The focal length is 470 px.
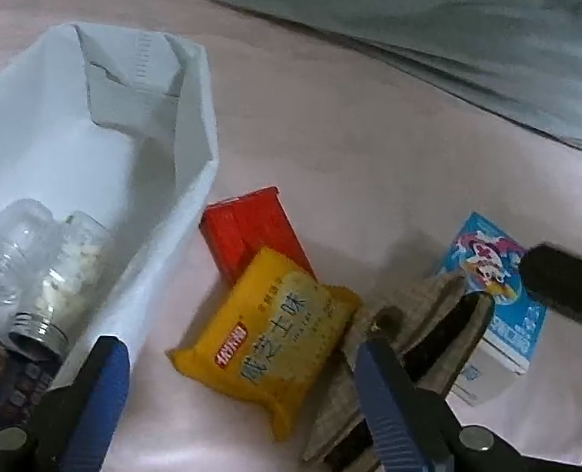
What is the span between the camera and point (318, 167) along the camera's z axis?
39.0 centimetres

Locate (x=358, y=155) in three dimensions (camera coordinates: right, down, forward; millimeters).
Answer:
(61, -72, 418)

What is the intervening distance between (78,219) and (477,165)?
0.396 m

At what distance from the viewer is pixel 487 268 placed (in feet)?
0.944

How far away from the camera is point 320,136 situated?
1.370ft

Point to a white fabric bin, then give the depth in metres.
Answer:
[189,123], 0.256 metres

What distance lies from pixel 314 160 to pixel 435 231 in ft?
0.388

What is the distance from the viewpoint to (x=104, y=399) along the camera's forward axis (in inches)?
3.68

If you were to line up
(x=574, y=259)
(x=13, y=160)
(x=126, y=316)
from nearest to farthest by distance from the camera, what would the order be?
(x=574, y=259) < (x=126, y=316) < (x=13, y=160)

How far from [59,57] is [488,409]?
37.6 centimetres

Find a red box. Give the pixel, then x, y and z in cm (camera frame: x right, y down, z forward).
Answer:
[251,226], at (-2.6, -0.6, 30.6)

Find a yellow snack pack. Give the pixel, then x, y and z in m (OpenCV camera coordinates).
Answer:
[270, 345], at (-0.011, 0.060, 0.253)

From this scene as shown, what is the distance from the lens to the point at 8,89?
0.227 meters

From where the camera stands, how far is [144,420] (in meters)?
0.226

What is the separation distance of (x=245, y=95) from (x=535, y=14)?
1.312 feet

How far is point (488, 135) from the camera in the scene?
0.526m

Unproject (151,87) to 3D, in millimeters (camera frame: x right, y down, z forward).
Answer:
(-89, -96, 285)

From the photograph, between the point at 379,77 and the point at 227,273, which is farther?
the point at 379,77

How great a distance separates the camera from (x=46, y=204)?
27.7 centimetres

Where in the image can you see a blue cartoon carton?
(500,299)

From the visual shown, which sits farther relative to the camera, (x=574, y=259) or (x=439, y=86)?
(x=439, y=86)
